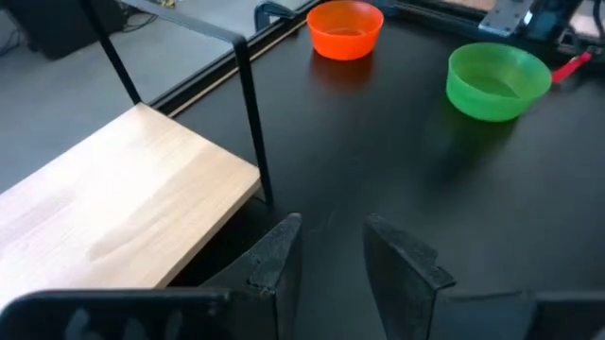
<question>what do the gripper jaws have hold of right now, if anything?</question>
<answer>nothing, they're empty</answer>
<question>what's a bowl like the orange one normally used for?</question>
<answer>holding food or small items</answer>
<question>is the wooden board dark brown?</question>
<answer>no, it's light wood</answer>
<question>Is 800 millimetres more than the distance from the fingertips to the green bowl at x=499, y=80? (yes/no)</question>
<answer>yes</answer>
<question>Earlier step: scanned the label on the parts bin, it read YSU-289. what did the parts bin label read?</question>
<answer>YSU-289</answer>
